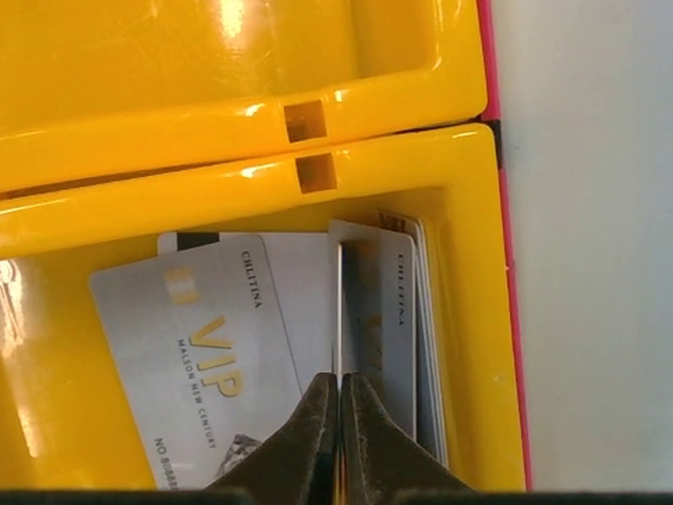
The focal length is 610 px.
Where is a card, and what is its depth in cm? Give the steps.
Location: (188, 308)
Endpoints: (123, 385), (287, 344)
Size in the image = sqrt((287 - 123)^2 + (385 - 344)^2) = 169 px
Physical size: about 5.3 cm
Depth = focal length * physical size / size in the image = 610 * 5.3 / 169 = 19.1 cm
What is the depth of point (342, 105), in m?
0.108
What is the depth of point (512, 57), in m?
0.171
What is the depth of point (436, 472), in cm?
8.6
